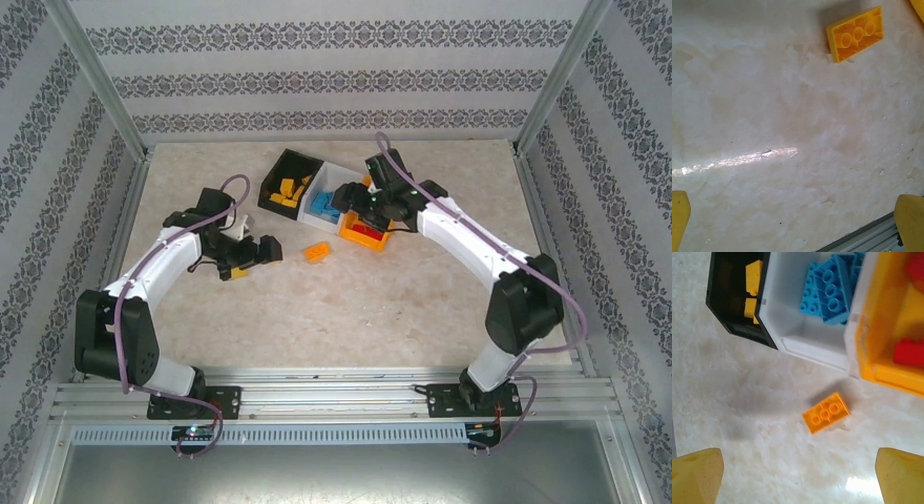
The planar move that aligns the end effector with the aluminium rail at (878, 236) is 17.0 cm to the right and 29.7 cm down.
Along the camera's viewing axis, the aluminium rail at (878, 236) is 40.2 cm out.
